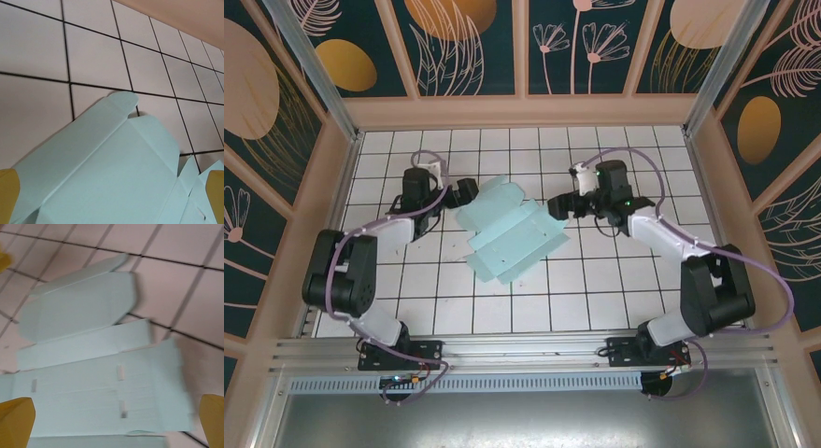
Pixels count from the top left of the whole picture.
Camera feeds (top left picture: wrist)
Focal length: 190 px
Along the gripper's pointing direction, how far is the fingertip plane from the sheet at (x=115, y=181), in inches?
3.3 in

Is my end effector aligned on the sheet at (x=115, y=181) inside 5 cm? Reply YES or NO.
NO

